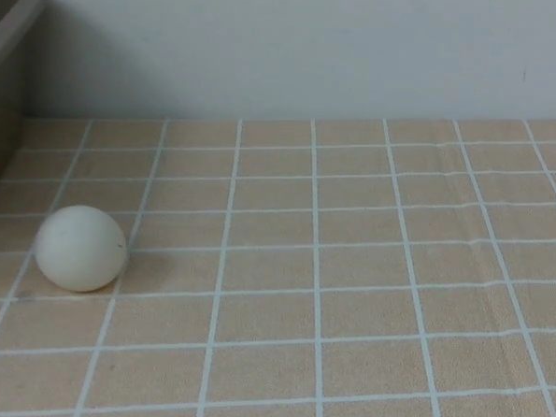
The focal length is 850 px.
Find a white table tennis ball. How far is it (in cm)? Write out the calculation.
Location: (78, 239)
Opposite edges: (80, 206), (80, 291)
Apparent span = 291 - 206 = 85 px
Physical span ~ 4.0 cm
Depth = focal length * physical span / apparent span = 850 * 4.0 / 85 = 40.0 cm
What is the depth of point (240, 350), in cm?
38.0
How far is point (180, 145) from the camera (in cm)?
53.7
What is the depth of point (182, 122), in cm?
56.5
